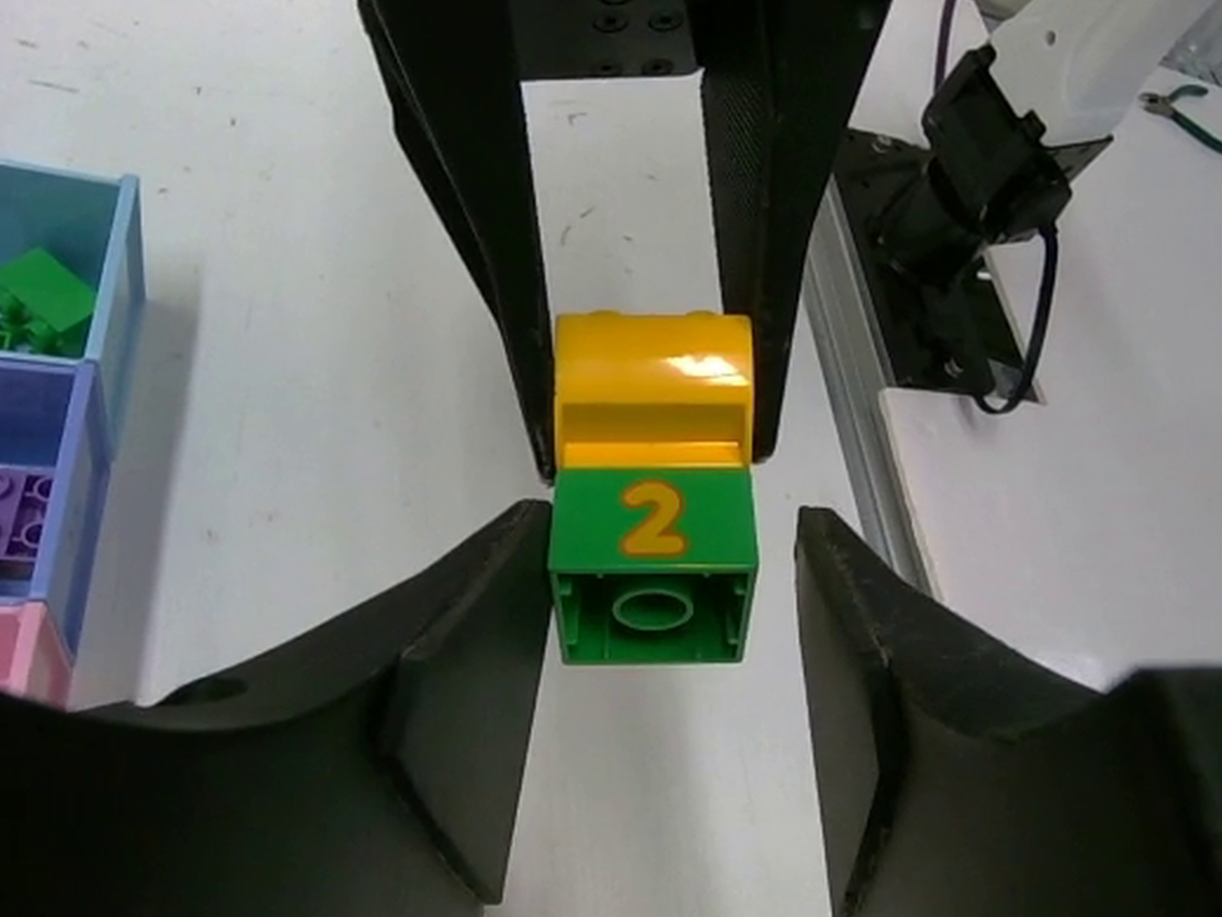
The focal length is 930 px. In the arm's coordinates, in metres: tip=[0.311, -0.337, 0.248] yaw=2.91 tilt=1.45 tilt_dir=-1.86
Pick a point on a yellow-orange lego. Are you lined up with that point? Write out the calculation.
Yellow-orange lego: at (654, 389)
Where the gripper would land if lowered vertically: (673, 526)
Gap right in the image: about -0.008 m
Gap up in the image: about 0.017 m
Image right, in the arm's axes = (cos(yaw), sin(yaw)) = (cos(2.91), sin(2.91)) = (-0.973, 0.230)
Image up, in the arm's axes = (-sin(yaw), cos(yaw)) = (-0.230, -0.973)
Move = gap right * image right + gap up * image up = -0.008 * (-0.973, 0.230) + 0.017 * (-0.230, -0.973) = (0.004, -0.018) m
Target = tip + move = (0.311, -0.337) + (0.004, -0.018) = (0.315, -0.355) m
Length of the move = sqrt(0.004^2 + (-0.018)^2) = 0.018 m
Lined up (within 0.02 m)? 0.018 < 0.02, so yes
